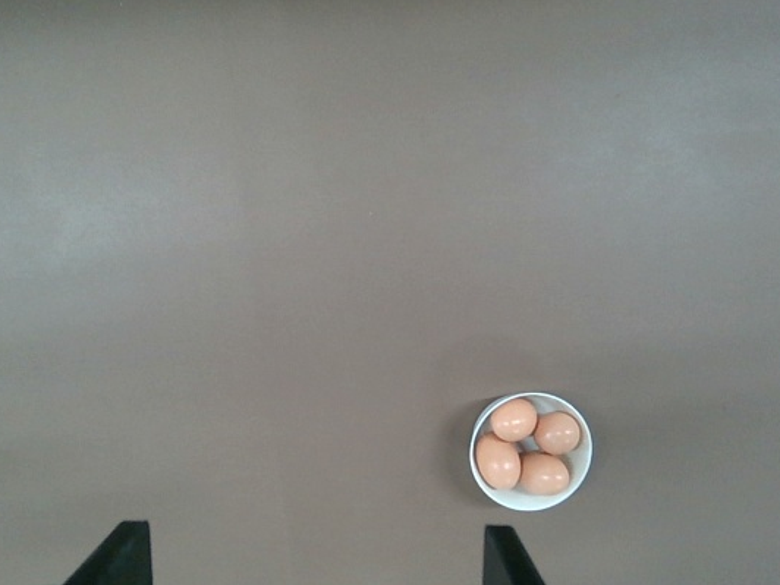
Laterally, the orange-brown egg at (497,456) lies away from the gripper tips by 14.6 centimeters right.
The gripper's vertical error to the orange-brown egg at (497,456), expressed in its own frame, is 10.4 centimeters down.
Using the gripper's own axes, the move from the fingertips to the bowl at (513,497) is 16.4 centimeters right, 14.7 centimeters down and 37.1 centimeters forward.
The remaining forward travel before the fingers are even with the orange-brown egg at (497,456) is 36.8 centimeters.
